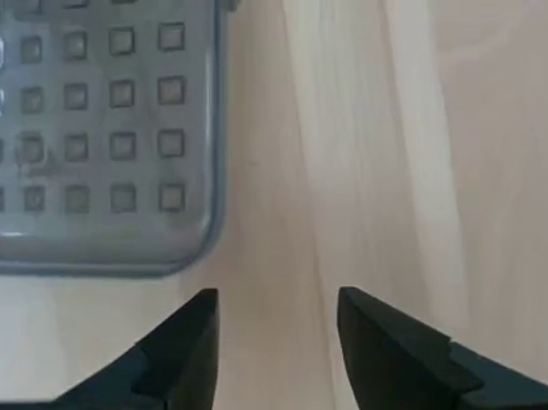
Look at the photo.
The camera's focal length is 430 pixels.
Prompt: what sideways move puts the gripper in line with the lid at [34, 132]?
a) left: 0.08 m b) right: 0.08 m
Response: a

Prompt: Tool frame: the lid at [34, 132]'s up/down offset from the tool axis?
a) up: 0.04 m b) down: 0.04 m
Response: a

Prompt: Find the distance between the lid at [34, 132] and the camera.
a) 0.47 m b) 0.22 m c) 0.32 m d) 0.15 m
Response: d

